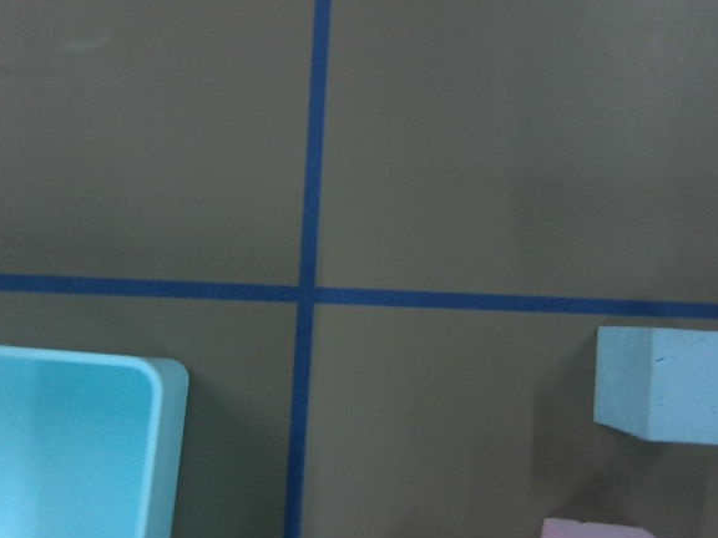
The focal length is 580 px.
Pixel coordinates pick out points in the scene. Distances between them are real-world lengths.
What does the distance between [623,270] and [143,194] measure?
0.302 metres

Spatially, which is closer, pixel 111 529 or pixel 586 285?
pixel 111 529

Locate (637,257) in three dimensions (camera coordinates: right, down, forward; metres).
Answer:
(0.178, -0.008, 0.369)

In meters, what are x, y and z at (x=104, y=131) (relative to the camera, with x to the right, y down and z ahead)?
(-0.152, -0.082, 0.348)

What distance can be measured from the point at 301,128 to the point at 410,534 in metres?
0.256

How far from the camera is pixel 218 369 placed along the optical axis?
34.4cm

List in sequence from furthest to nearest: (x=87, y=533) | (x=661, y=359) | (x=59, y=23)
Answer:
(x=59, y=23) > (x=87, y=533) > (x=661, y=359)

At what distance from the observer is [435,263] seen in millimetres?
358

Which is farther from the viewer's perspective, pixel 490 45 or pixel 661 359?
pixel 490 45

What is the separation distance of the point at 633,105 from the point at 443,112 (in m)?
0.126

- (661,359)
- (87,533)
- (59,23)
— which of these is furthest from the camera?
(59,23)

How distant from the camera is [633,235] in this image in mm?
370

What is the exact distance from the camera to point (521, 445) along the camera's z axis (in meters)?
0.355

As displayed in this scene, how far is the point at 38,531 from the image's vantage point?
0.327 m

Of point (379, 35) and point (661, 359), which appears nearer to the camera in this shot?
point (661, 359)

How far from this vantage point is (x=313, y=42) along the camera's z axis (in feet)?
1.186

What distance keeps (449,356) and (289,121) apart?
6.89 inches

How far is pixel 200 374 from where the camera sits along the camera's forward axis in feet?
1.126

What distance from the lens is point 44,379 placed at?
334 mm

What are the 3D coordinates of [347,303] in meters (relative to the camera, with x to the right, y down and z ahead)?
(-0.007, 0.021, 0.352)

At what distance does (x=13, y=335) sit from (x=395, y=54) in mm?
285

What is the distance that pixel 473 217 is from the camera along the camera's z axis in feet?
1.187
